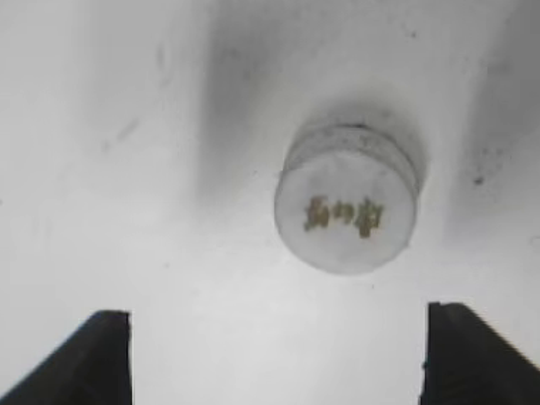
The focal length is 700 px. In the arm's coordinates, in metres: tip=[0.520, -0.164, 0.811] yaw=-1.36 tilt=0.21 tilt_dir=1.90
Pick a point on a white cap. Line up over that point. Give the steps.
White cap: at (347, 195)
Spot straight below the gripper: (310, 258)
Offset right in the picture ≈ 0.008 m
Offset up in the picture ≈ 0.021 m
Picture right, in the arm's axes = (cos(yaw), sin(yaw)) = (cos(-1.36), sin(-1.36)) = (0.209, -0.978)
Picture up, in the arm's axes = (-sin(yaw), cos(yaw)) = (0.978, 0.209)
Move = offset right × picture right + offset up × picture up = 0.008 × (0.209, -0.978) + 0.021 × (0.978, 0.209) = (0.022, -0.003) m
Target = tip + move = (0.520, -0.164) + (0.022, -0.003) = (0.542, -0.167) m
Length of the move = √(0.022² + (-0.003)²) = 0.022 m
Lined up before the move (within 0.02 m)? 0.022 ≥ 0.02, so no
